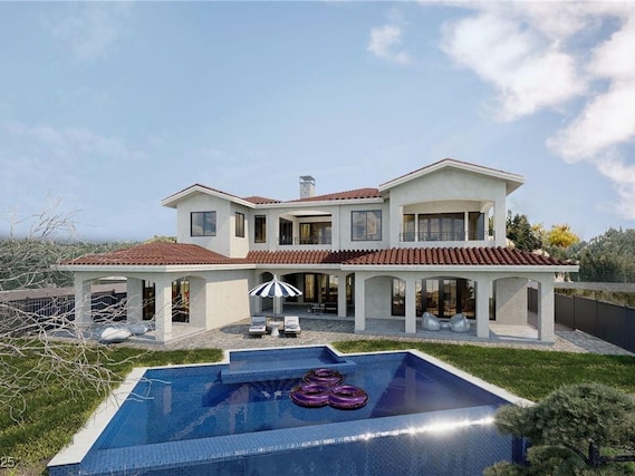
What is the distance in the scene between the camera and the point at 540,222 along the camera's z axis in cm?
6520

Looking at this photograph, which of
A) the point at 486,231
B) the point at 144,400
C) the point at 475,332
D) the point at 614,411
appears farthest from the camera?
the point at 486,231

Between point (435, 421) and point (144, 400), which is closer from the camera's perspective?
point (435, 421)

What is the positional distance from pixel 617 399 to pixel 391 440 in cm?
430

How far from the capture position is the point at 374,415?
9672 millimetres

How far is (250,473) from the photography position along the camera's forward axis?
680cm

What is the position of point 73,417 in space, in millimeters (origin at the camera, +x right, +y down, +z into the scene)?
(-5990, 4404, 8503)

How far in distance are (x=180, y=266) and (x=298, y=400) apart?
29.7 ft

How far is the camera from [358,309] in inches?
732

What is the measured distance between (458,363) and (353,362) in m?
3.79

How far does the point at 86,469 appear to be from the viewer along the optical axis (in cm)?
628

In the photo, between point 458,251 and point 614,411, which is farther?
point 458,251

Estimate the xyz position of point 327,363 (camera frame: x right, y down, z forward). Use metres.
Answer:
(0.39, 5.00, 13.99)

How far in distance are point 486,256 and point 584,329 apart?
6.77 metres

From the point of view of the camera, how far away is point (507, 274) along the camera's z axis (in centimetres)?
1686

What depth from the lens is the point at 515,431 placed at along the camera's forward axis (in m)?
5.46

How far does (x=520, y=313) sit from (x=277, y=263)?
14806mm

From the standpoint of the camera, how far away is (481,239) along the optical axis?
2167 cm

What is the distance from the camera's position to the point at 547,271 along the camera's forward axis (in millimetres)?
16092

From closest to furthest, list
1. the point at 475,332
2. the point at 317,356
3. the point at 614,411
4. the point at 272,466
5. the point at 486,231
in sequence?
the point at 614,411 < the point at 272,466 < the point at 317,356 < the point at 475,332 < the point at 486,231

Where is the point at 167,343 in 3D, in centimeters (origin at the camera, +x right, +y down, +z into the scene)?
(-683, 484, 1595)

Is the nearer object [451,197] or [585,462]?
[585,462]

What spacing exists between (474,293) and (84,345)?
67.3 feet
